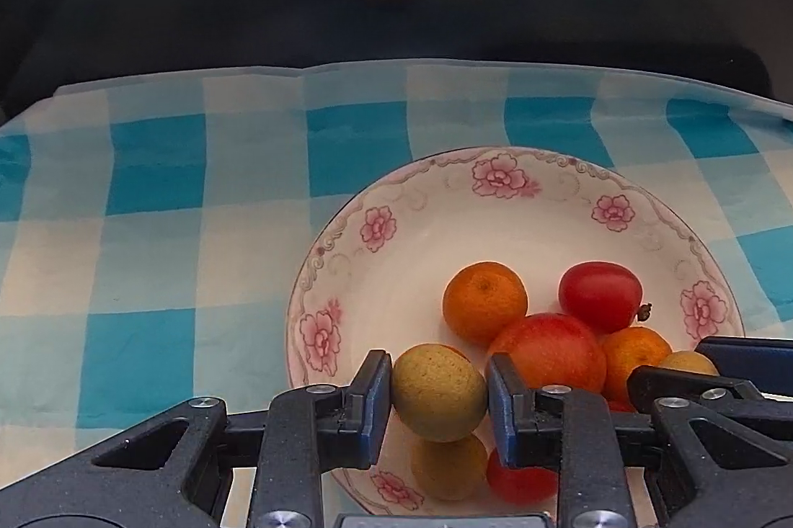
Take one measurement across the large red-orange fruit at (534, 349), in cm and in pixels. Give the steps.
True size ≈ 4.2 cm
Edge pixels: (490, 347), (604, 354)
Size in the image = √((604 − 490)² + (354 − 347)²) = 114 px
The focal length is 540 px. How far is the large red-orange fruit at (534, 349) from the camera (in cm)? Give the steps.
Depth = focal length × true size ÷ size in the image = 540 × 4.2 ÷ 114 = 19.9 cm
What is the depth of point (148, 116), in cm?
25.5
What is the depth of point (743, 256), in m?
0.26
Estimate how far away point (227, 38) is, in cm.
24.5
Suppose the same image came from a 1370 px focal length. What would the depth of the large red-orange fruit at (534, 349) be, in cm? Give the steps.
Depth = focal length × true size ÷ size in the image = 1370 × 4.2 ÷ 114 = 50.5 cm
